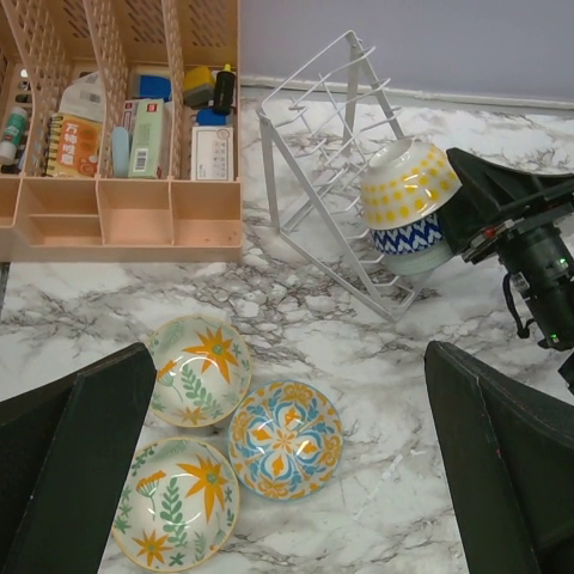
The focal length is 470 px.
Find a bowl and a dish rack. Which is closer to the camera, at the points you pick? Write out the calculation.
Bowl: pixel (285, 435), depth ≈ 53.1 cm
Dish rack: pixel (327, 148), depth ≈ 69.9 cm
Comparison: 53.1 < 69.9
Closer: bowl
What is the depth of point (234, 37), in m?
0.652
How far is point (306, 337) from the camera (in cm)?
58.7
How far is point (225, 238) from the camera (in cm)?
61.6
